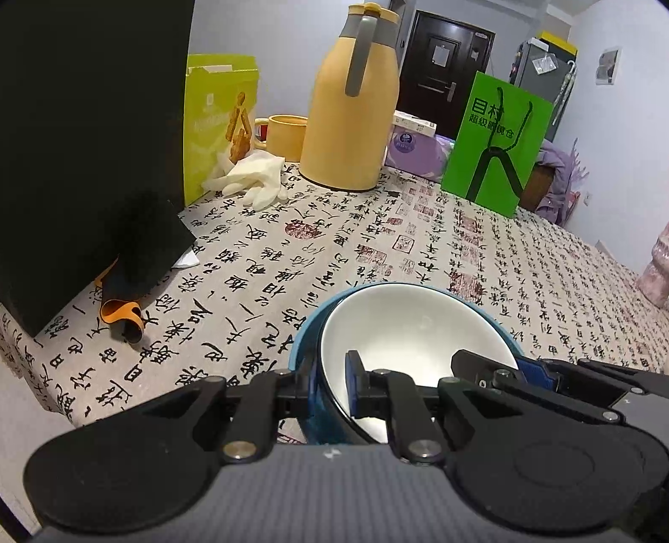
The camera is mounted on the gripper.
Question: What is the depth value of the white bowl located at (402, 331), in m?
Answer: 0.202 meters.

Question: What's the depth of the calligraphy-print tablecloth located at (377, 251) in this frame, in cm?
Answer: 39.2 centimeters.

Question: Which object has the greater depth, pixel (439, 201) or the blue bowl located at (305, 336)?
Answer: Pixel (439, 201).

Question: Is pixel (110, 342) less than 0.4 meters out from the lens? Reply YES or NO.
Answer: YES.

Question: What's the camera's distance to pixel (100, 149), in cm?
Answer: 21.4 centimeters.

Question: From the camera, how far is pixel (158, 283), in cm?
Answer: 27.5 centimeters.

